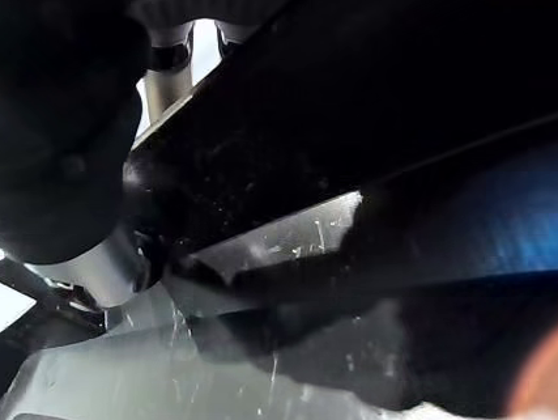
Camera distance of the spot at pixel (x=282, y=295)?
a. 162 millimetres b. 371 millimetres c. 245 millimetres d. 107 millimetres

d. 107 millimetres

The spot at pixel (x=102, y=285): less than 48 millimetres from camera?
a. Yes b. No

b. No

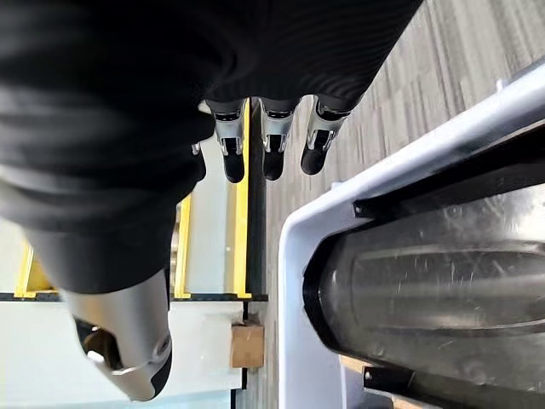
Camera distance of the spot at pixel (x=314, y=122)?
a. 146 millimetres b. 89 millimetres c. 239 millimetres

a. 146 millimetres

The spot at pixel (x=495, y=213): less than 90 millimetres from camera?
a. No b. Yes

a. No

